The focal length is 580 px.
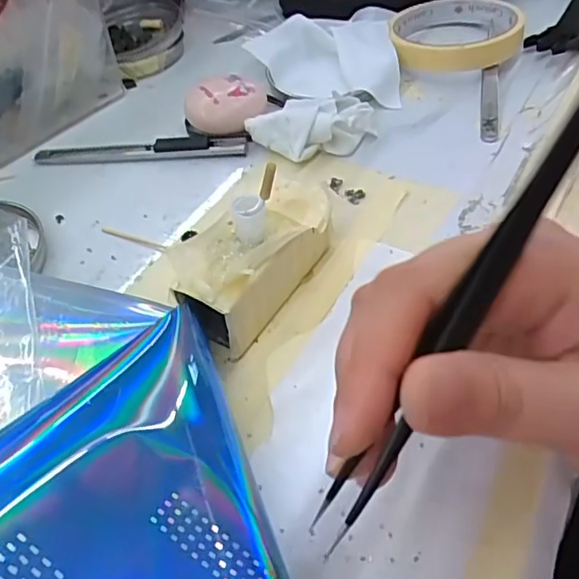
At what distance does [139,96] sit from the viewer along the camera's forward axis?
1.297 ft

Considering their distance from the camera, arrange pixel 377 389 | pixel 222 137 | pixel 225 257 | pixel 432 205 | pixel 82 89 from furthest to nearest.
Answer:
pixel 82 89, pixel 222 137, pixel 432 205, pixel 225 257, pixel 377 389

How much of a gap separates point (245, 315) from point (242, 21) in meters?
0.30

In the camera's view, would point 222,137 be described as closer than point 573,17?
Yes

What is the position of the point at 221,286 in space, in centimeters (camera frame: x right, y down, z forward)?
(-2.6, -0.1, 22.2)

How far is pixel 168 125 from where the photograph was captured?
13.96 inches

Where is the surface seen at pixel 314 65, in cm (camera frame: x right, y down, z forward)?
(1.7, -15.1, 39.2)

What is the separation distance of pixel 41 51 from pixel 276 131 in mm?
146

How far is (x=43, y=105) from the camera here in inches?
14.01

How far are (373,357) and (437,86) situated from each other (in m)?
0.28

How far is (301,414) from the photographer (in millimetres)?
220

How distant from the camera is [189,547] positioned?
0.495ft

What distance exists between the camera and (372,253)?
27.5 centimetres

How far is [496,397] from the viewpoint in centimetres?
13.3

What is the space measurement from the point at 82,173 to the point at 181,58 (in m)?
0.14

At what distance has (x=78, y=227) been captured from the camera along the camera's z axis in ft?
1.01

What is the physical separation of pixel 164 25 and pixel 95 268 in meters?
0.23

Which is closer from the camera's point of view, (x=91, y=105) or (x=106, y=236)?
(x=106, y=236)

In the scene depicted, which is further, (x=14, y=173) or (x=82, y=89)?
(x=82, y=89)

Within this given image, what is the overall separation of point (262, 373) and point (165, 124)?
0.634 ft

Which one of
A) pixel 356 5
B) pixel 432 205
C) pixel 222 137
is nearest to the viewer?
pixel 432 205

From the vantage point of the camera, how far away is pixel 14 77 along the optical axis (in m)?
0.33

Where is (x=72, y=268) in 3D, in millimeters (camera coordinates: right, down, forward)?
(-108, -11, 289)
